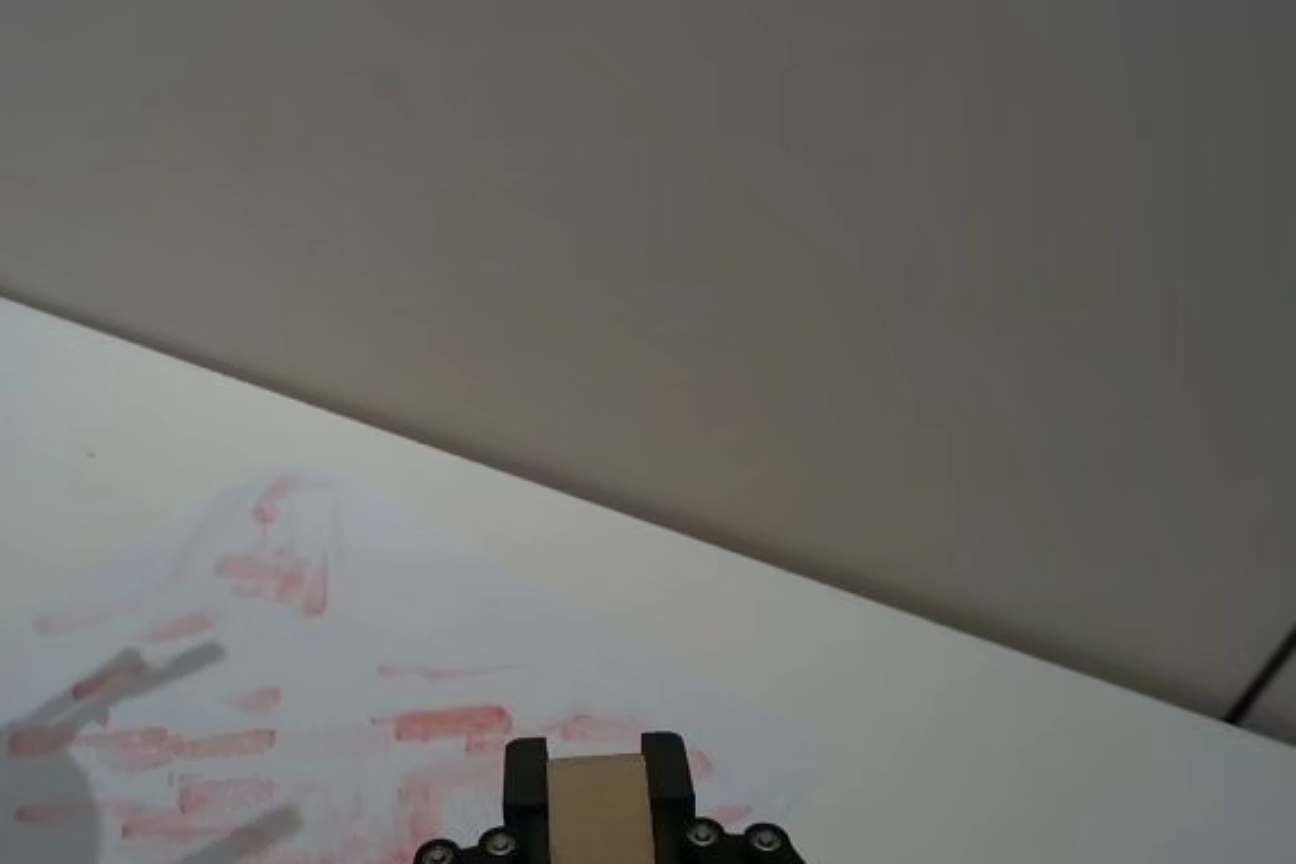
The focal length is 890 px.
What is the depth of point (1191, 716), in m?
0.320
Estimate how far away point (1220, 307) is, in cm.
25.0
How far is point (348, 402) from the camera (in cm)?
48.5
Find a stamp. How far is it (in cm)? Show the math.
Pixel: (601, 847)
Edges: (550, 853), (653, 847)
Size in the image = √((653 - 550)² + (853 - 847)²) = 103 px
Physical size ≈ 1.7 cm
Depth = focal length × physical size / size in the image = 890 × 1.7 / 103 = 14.7 cm
